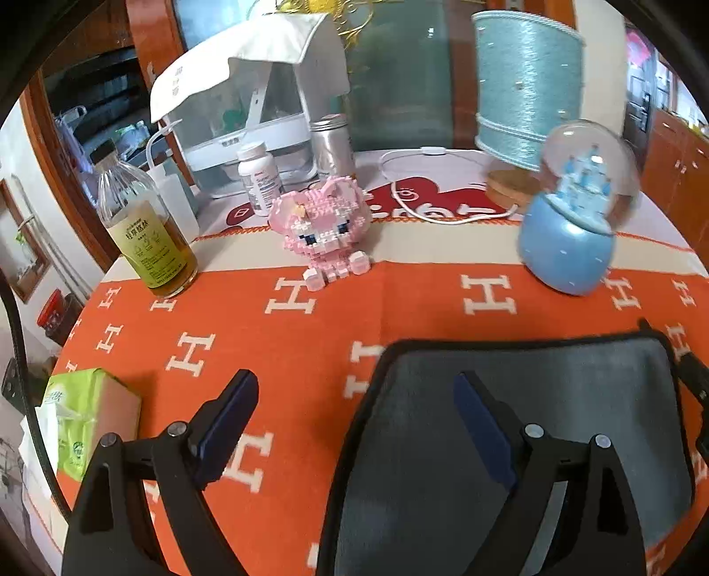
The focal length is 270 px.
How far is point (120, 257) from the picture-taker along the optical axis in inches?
15.50

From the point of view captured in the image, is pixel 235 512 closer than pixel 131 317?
Yes

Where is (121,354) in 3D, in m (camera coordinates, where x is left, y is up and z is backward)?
(0.272, -0.064, -0.230)

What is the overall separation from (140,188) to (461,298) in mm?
324

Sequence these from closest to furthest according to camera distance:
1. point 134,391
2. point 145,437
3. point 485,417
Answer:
1. point 485,417
2. point 145,437
3. point 134,391

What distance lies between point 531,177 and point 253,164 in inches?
14.92

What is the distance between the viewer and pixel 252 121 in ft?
1.059

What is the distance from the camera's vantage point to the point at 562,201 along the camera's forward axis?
0.525 feet

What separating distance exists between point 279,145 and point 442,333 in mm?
336

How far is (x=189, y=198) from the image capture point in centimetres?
35.3

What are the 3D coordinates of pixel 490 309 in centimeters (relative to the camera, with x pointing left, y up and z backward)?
(-11.3, -0.8, -20.4)

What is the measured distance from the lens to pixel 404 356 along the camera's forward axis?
0.591ft

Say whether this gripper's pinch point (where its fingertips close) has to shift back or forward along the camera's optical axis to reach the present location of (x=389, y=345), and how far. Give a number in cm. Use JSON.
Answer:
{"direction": "forward", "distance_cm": 5.6}

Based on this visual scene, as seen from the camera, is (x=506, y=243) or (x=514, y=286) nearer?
(x=514, y=286)

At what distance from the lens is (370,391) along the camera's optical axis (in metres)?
0.165

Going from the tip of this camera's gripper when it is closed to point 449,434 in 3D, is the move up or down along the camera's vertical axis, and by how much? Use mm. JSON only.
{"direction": "down", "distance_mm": 45}

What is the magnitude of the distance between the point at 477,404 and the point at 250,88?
17.55 inches

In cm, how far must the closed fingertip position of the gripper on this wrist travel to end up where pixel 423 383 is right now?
6.0

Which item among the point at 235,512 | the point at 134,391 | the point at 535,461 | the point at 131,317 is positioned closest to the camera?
the point at 535,461

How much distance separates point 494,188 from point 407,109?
0.966 ft

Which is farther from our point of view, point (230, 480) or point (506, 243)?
point (506, 243)

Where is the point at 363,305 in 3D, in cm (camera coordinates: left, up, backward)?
(-0.8, -0.4, -22.7)

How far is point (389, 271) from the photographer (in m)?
0.247

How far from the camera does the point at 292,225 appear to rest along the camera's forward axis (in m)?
0.214

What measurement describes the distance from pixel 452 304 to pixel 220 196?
0.444m

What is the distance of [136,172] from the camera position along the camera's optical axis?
0.621 ft

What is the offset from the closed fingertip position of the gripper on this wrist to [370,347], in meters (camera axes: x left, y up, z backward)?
(-0.013, 0.000, -0.070)
